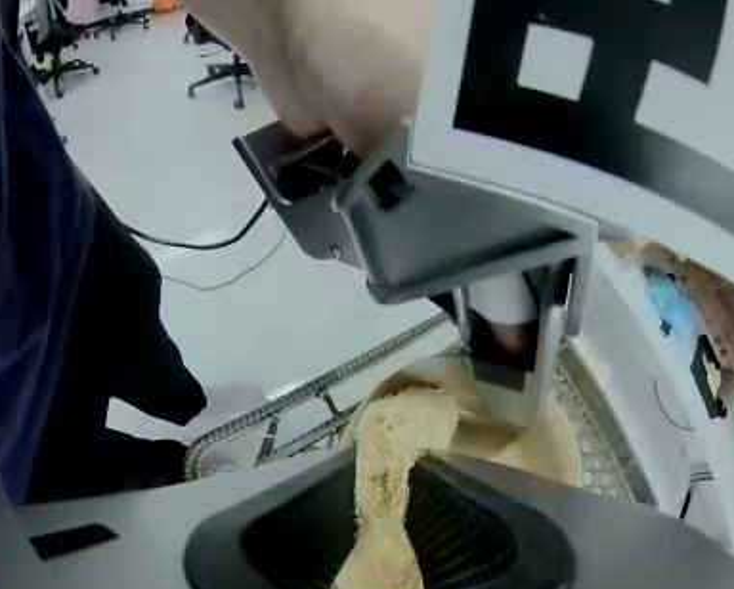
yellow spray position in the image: not in this picture
viewer distance to point [539, 454]: 13.1 centimetres
point [398, 316] z distance from camera: 108.7 centimetres
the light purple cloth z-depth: light purple cloth not found
